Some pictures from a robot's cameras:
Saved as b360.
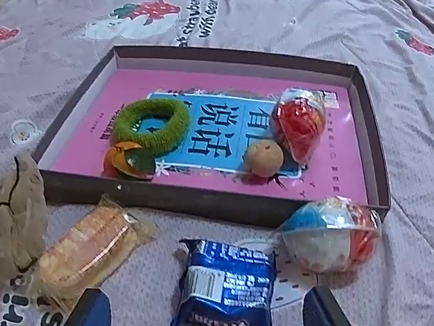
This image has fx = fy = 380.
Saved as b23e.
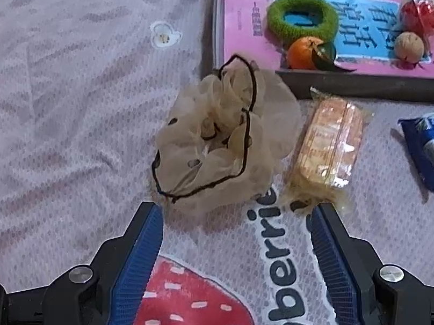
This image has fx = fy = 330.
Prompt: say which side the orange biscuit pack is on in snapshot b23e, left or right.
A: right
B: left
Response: A

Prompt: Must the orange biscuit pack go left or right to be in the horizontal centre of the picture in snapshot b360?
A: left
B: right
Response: B

